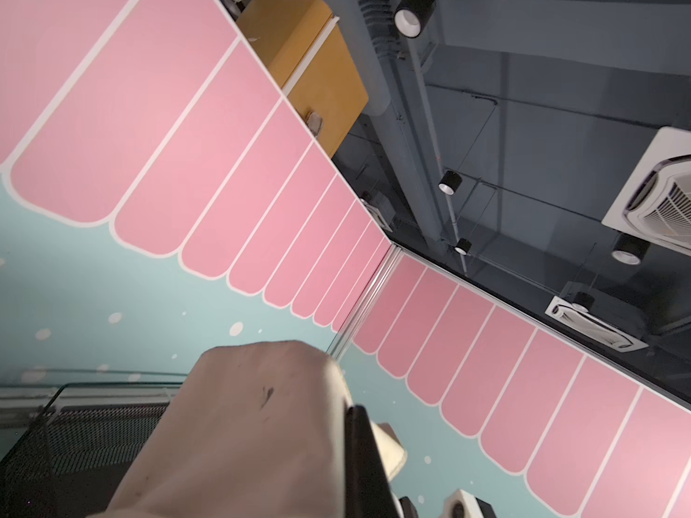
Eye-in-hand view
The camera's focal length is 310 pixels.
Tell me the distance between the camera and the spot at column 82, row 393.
43.1 cm
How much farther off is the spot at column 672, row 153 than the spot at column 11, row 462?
110.7 cm
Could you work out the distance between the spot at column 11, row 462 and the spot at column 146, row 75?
45.6 cm
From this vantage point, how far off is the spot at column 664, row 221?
183.2 cm
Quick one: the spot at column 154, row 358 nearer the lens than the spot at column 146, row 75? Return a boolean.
False
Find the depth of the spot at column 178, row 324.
53.9 cm
